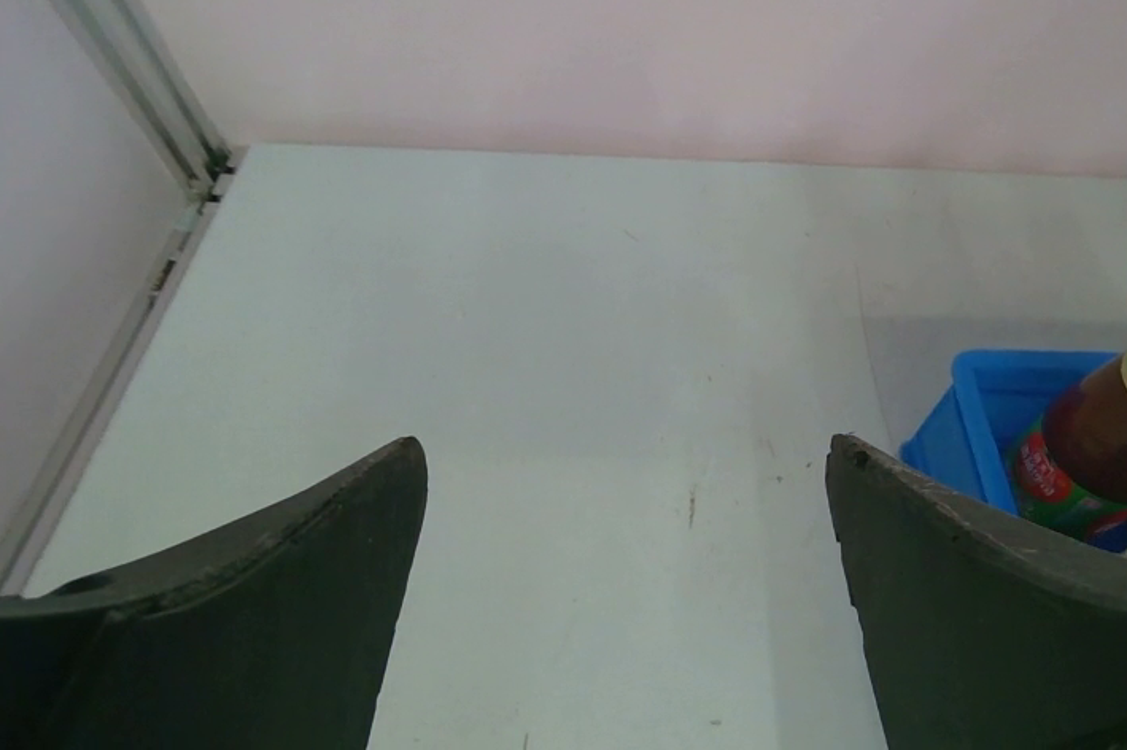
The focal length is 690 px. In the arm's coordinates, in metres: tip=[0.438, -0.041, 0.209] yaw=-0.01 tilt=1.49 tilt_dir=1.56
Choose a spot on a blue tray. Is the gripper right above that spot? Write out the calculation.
Blue tray: at (1010, 383)
Where the gripper would land: (619, 659)
Offset right in the image ≈ 0.177 m
Offset up in the image ≈ 0.102 m
Image right, in the arm's axes = (cos(yaw), sin(yaw)) = (cos(-0.01), sin(-0.01)) = (1.000, -0.010)
Image up, in the arm's axes = (-sin(yaw), cos(yaw)) = (0.010, 1.000)
Move = offset right * image right + offset up * image up = 0.177 * (1.000, -0.010) + 0.102 * (0.010, 1.000) = (0.178, 0.100) m
Target = tip + move = (0.438, -0.041) + (0.178, 0.100) = (0.616, 0.059) m
Length of the move = sqrt(0.178^2 + 0.100^2) = 0.204 m
Lined up (within 0.02 m)? 0.204 >= 0.02, so no
